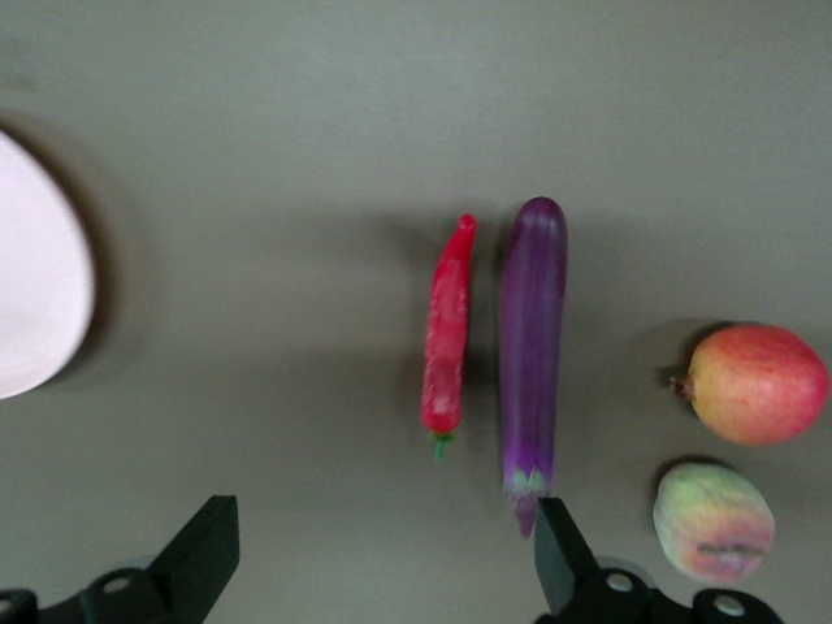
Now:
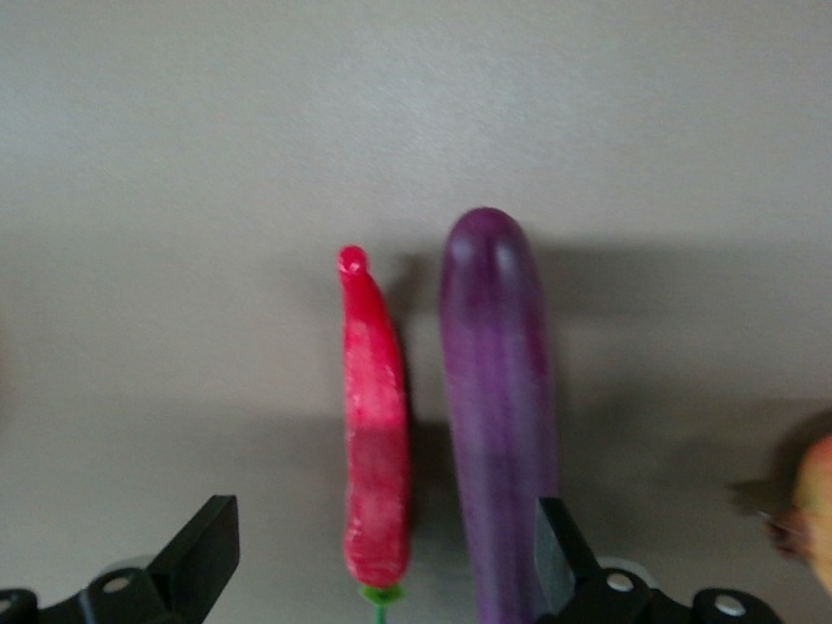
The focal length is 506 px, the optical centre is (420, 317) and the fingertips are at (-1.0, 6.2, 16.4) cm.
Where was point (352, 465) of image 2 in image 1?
[431, 353]
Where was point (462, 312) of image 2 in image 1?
[523, 256]
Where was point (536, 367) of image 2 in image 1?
[560, 291]
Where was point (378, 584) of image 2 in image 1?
[442, 430]
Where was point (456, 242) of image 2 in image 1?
[526, 215]
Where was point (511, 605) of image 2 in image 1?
[529, 435]
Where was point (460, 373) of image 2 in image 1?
[517, 293]
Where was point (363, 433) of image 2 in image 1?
[440, 332]
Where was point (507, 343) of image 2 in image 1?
[547, 276]
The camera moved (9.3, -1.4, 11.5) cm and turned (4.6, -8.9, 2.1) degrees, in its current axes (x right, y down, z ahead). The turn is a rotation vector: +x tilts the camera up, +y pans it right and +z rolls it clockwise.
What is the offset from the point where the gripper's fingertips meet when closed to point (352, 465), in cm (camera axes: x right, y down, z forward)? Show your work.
In image 1: (431, 353)
Lens distortion: small
Without the rotation = (431, 353) rotated by (-4.6, 8.9, -2.1) degrees = (513, 393)
Disparity in x = 513 - 352 = 161 px
Pixels from centre = 513 - 420 = 93 px
Depth = (focal length × move right - pixels from centre × move ahead) / disparity = (506 × 9.3 - 93 × 11.5) / 161 = (4705.8 - 1069.5) / 161 = 3636.3 / 161 = 22.6 cm
Right of the camera = (x - centre x) × depth / focal length = (352 - 420) × 22.6 / 506 = -3.0 cm
Down from the camera = (y - centre y) × depth / focal length = (465 - 317) × 22.6 / 506 = 6.6 cm
From the fingertips = (right, down, depth) - fingertips = (-3.0, 6.6, 22.6) - (-1.0, 6.2, 16.4) = (-2.0, 0.4, 6.2) cm
If I closed now, would that point be between the fingertips? no
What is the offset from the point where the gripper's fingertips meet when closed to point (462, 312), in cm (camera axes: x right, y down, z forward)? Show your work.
In image 1: (523, 256)
Lens distortion: small
Without the rotation = (523, 256) rotated by (-4.6, 8.9, -2.1) degrees = (606, 290)
Disparity in x = 606 - 462 = 144 px
Pixels from centre = 606 - 420 = 186 px
Depth = (focal length × move right - pixels from centre × move ahead) / disparity = (506 × 9.3 - 186 × 11.5) / 144 = (4705.8 - 2139) / 144 = 2566.8 / 144 = 17.8 cm
Right of the camera = (x - centre x) × depth / focal length = (462 - 420) × 17.8 / 506 = 1.5 cm
Down from the camera = (y - centre y) × depth / focal length = (312 - 317) × 17.8 / 506 = -0.2 cm
From the fingertips = (right, down, depth) - fingertips = (1.5, -0.2, 17.8) - (-1.0, 6.2, 16.4) = (2.5, -6.4, 1.4) cm
If I closed now, would that point be between the fingertips? no
